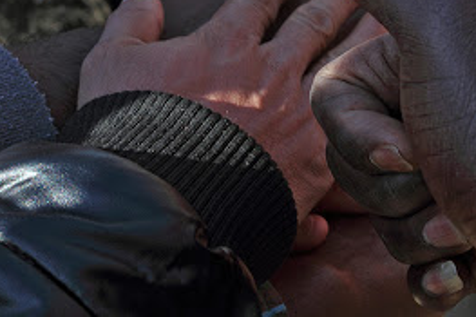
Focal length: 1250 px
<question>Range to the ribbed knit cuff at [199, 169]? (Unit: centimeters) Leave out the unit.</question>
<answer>43.8</answer>
